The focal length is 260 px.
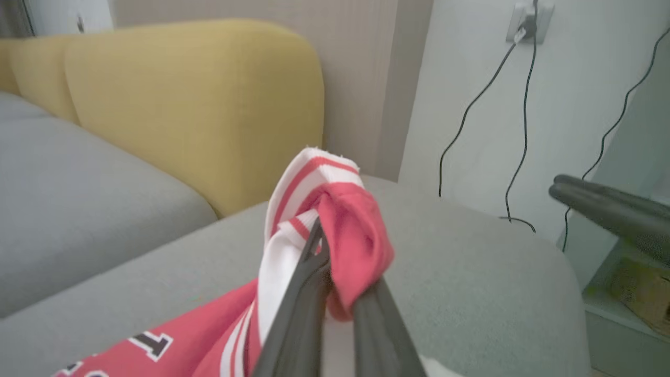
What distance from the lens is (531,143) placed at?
2.233 feet

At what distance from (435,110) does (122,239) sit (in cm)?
84.9

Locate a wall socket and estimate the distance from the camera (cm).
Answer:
(525, 20), 57.7 cm

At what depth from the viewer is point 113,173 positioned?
64.2 cm

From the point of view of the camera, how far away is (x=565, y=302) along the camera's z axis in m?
0.326

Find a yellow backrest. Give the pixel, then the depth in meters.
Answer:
(199, 104), 0.543 meters

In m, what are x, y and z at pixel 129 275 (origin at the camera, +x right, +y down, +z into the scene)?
(-0.261, 0.095, 0.315)

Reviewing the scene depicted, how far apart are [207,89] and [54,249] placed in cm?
38.3

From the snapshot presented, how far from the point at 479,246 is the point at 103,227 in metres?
0.656

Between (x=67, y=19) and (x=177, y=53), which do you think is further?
(x=67, y=19)

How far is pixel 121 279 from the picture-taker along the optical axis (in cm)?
30.5

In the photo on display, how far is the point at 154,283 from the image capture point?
301 mm

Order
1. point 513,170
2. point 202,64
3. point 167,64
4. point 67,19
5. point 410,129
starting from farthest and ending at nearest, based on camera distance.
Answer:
point 67,19 → point 410,129 → point 513,170 → point 167,64 → point 202,64

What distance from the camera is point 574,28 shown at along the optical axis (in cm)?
54.8

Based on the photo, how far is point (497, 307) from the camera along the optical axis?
1.028ft

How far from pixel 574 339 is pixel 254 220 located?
47.4 cm

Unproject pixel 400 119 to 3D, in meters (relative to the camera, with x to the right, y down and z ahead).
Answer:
(0.196, -0.243, 0.767)

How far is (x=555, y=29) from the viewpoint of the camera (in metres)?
0.570

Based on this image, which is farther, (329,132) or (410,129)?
(410,129)
